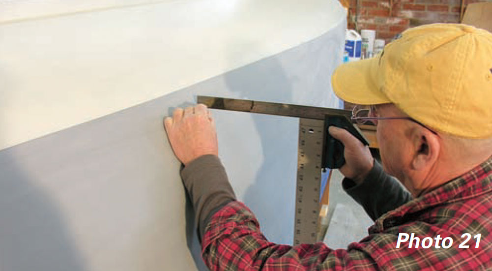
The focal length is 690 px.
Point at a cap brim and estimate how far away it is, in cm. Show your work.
Pixel: (359, 82)
Opposite edges: (334, 71), (390, 101)
Span in pixels = √((390 − 334)² + (101 − 71)²) = 64 px
Real span ≈ 10.6 cm
Depth = focal length × real span ÷ span in pixels = 690 × 10.6 ÷ 64 = 114.3 cm
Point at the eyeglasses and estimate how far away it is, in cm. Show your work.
Pixel: (373, 117)
Opposite edges: (352, 112), (437, 133)
Span in pixels = √((437 − 352)² + (133 − 112)²) = 88 px
Real span ≈ 15.1 cm
Depth = focal length × real span ÷ span in pixels = 690 × 15.1 ÷ 88 = 118.4 cm
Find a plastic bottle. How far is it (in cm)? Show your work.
Pixel: (353, 45)
Opposite edges: (351, 29), (355, 60)
Span in pixels = √((355 − 351)² + (60 − 29)²) = 31 px
Real span ≈ 14.8 cm
Depth = focal length × real span ÷ span in pixels = 690 × 14.8 ÷ 31 = 329.4 cm
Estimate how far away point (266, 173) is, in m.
1.465
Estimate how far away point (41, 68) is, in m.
1.035
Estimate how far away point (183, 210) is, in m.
1.169
